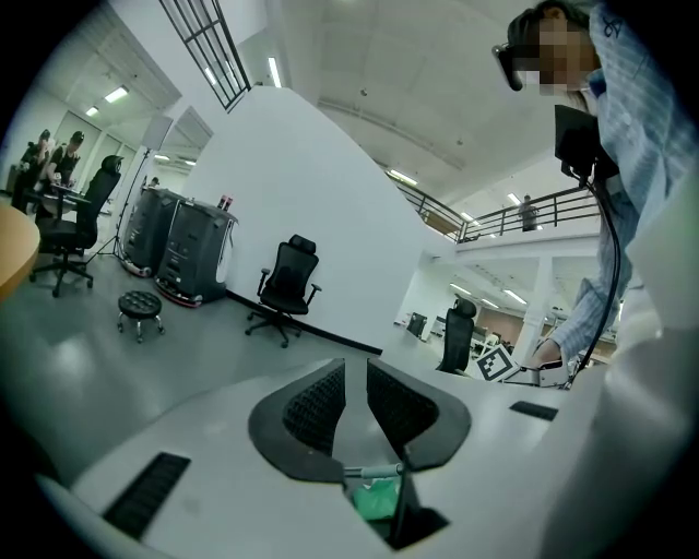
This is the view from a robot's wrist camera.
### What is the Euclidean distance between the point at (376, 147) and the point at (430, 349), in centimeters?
698.8 centimeters

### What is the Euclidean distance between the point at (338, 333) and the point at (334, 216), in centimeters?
159.8 centimeters

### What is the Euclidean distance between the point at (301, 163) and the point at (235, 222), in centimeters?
116.8 centimeters

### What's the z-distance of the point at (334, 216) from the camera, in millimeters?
2089 millimeters

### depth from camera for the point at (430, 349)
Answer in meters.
3.896 meters

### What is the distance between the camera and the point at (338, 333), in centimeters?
224.1 centimeters

